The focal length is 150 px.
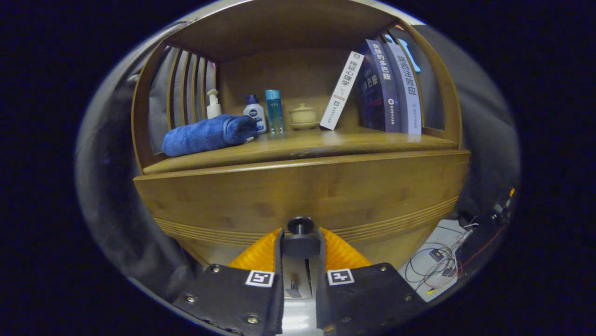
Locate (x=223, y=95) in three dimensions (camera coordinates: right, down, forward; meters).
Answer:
(-0.268, -0.312, 0.409)

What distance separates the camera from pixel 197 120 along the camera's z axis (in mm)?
317

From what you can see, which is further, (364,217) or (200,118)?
(200,118)

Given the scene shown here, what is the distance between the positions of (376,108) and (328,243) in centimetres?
31.3

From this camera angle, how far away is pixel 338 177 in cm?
13.4

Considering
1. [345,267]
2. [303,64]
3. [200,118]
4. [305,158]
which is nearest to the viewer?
[345,267]

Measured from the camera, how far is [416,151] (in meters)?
0.142

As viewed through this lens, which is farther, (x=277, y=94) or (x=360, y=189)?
(x=277, y=94)

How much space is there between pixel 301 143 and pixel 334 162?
57 mm

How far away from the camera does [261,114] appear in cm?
38.5

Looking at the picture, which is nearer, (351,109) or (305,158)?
(305,158)

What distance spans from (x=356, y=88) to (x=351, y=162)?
1.307 feet

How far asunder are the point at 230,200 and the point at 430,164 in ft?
0.770

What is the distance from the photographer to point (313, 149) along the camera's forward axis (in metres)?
0.144

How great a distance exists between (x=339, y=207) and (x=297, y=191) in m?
0.051

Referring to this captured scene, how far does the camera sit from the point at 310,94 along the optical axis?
425mm

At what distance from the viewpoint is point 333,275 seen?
64 mm

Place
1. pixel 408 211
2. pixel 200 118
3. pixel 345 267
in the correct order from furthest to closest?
pixel 200 118
pixel 408 211
pixel 345 267

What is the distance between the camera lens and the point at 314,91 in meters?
0.421

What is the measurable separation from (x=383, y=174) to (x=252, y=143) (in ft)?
0.610

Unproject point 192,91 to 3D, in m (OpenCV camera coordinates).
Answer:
(-0.290, -0.250, 0.263)

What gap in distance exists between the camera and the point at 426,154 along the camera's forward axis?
13.2 centimetres

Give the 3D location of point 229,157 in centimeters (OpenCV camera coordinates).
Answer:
(-7.6, -2.0, 14.7)
